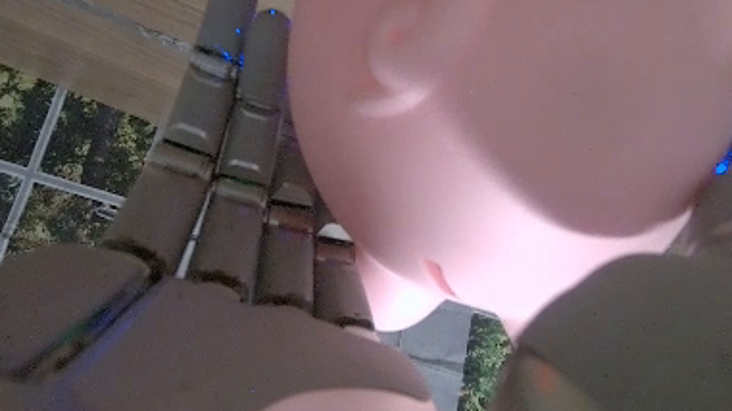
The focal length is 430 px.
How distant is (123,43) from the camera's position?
0.755 ft

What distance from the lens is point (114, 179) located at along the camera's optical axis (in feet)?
1.740

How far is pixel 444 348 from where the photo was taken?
2.030 feet

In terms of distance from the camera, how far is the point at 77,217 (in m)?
0.509

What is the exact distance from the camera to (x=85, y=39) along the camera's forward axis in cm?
24.3

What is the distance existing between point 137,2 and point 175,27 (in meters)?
0.018

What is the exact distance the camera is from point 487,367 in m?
0.633

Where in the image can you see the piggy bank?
(540, 56)

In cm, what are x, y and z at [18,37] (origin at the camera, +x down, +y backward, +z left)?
(-10.1, -27.3, 22.6)

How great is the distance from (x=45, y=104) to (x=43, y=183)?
92 mm

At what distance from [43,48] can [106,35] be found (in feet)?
0.269

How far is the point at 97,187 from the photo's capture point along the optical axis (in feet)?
1.715

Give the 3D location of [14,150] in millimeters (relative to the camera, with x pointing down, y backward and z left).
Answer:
(-61, -503, 422)

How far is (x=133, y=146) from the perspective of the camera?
0.543m

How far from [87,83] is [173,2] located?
0.171 m
